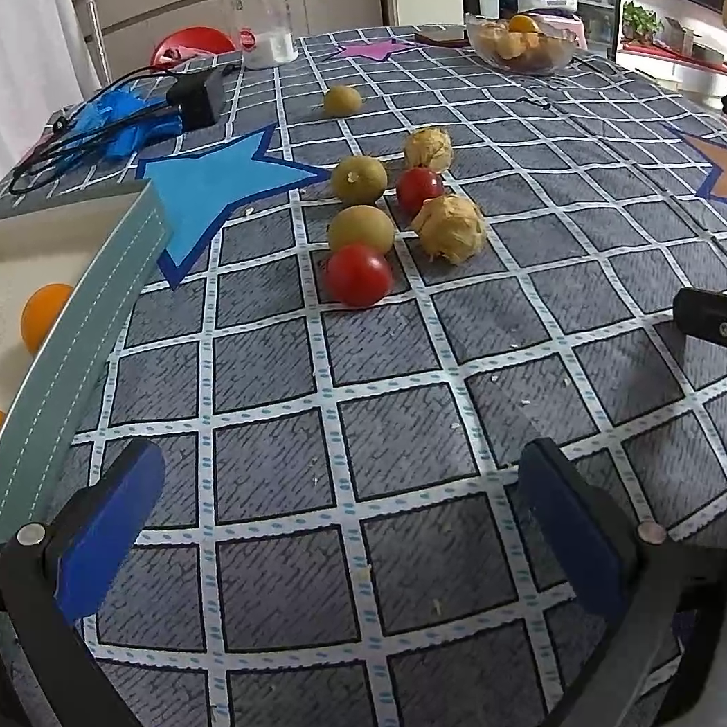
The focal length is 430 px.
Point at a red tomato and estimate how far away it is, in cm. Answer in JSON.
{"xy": [356, 275], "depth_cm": 15.1}
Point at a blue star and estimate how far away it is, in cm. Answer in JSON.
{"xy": [206, 185], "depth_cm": 24.7}
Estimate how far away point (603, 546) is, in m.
0.060
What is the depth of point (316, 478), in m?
0.119
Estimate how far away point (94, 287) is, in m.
0.150
